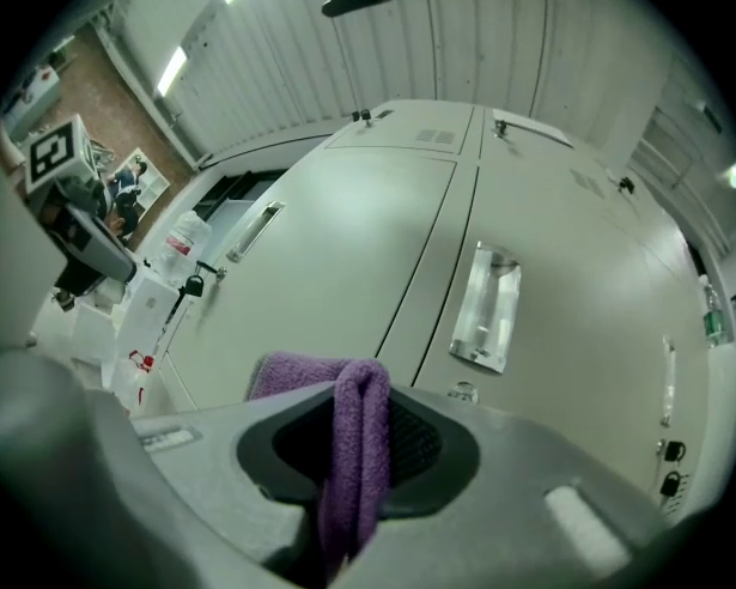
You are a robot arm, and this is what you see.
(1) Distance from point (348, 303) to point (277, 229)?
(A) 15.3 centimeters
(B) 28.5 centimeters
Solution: (A) 15.3 centimeters
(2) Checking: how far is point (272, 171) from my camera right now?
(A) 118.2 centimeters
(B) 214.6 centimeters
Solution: (B) 214.6 centimeters
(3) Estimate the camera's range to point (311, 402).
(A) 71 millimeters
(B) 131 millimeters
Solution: (A) 71 millimeters
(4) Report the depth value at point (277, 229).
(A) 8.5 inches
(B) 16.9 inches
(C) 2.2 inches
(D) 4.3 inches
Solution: (A) 8.5 inches
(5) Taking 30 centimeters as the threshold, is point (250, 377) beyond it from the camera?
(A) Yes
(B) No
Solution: (B) No
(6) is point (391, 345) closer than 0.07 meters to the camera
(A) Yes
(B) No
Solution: (B) No
